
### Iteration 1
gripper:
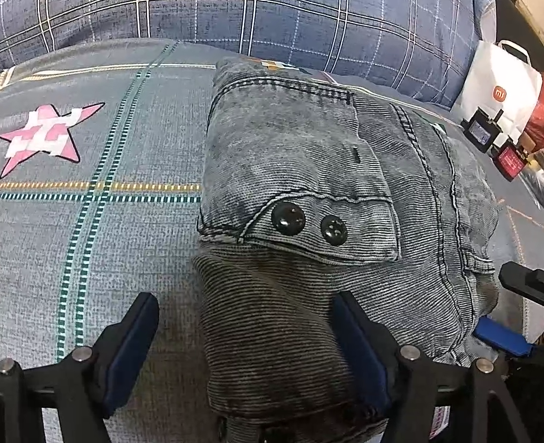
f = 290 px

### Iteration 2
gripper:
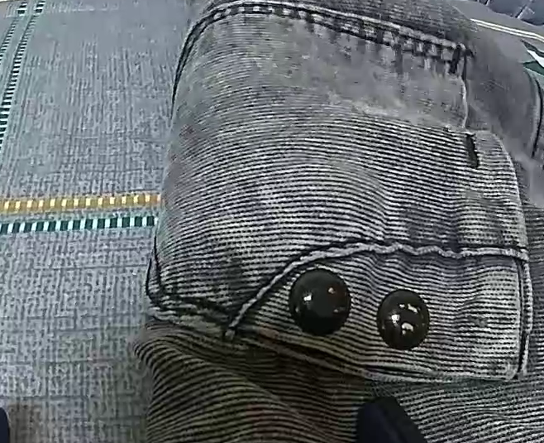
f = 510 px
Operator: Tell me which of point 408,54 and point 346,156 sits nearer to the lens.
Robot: Point 346,156, I think.
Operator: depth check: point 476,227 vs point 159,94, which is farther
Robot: Point 159,94, it's more distant.
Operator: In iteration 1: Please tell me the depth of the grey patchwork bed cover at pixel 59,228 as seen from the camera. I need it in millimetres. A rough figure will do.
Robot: Approximately 132 millimetres.
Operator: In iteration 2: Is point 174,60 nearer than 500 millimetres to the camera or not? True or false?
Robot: True
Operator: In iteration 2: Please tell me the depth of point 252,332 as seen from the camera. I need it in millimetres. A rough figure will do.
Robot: It's about 103 millimetres away.
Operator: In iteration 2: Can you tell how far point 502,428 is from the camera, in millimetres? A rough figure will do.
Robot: Point 502,428 sits about 107 millimetres away.
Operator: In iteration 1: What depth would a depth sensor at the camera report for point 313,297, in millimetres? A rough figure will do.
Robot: The camera is 115 millimetres from point 313,297.
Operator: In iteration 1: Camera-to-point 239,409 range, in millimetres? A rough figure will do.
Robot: Its depth is about 84 millimetres.
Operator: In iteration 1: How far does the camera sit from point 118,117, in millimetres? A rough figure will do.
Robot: It's roughly 198 millimetres from the lens.
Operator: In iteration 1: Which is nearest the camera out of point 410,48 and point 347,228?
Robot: Point 347,228.
